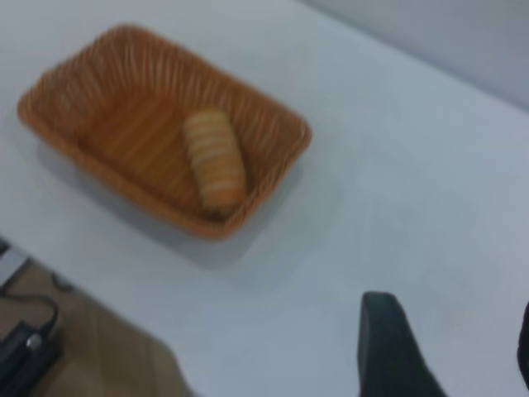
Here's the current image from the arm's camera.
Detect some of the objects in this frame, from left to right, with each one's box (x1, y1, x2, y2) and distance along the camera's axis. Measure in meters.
1. brown wicker basket: [18, 26, 311, 238], 0.670 m
2. bread loaf: [183, 108, 246, 214], 0.596 m

